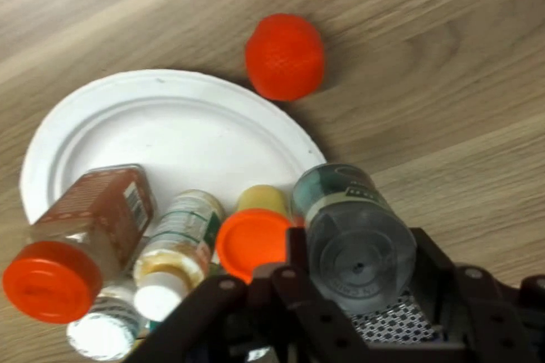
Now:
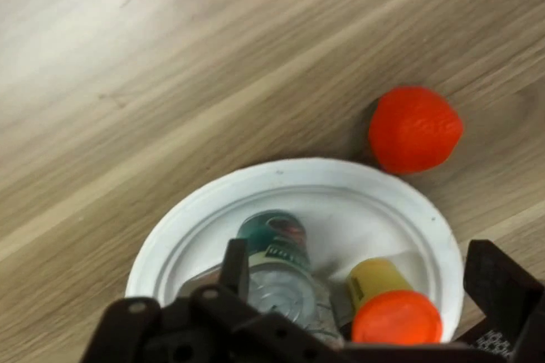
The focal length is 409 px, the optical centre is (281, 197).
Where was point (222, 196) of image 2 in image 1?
[106, 96]
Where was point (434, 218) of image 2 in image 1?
[311, 151]
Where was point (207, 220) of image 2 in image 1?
[96, 119]
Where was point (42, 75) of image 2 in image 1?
out of view
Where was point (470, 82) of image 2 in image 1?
[361, 21]
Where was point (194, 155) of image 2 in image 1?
[91, 54]
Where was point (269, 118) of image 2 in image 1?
[163, 28]
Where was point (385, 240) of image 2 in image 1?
[269, 166]
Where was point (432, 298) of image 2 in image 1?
hidden
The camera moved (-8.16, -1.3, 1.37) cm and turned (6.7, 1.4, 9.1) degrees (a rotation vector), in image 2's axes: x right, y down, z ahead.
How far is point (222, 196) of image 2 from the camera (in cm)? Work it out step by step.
Match in image 1: (106, 96)
Lens distortion: small
Corrected for the turn = (106, 96) rotated by (-6.7, -1.4, -9.1) degrees = (87, 174)
Disparity in x = 87 - 222 = -135 px
Pixels from centre = 87 - 281 = -194 px
Depth = (focal length * move right - pixels from centre * move ahead) / disparity = (409 * (-8.16) - (-194) * 1.37) / (-135) = (-3337.44 - (-265.78)) / (-135) = -3071.66 / (-135) = 22.8 cm
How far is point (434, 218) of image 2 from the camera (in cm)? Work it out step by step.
Match in image 1: (311, 151)
Lens distortion: small
Corrected for the turn = (311, 151) rotated by (-6.7, -1.4, -9.1) degrees = (297, 196)
Disparity in x = 297 - 434 = -137 px
Pixels from centre = 297 - 281 = 16 px
Depth = (focal length * move right - pixels from centre * move ahead) / disparity = (409 * (-8.16) - 16 * 1.37) / (-137) = (-3337.44 - 21.92) / (-137) = -3359.36 / (-137) = 24.5 cm
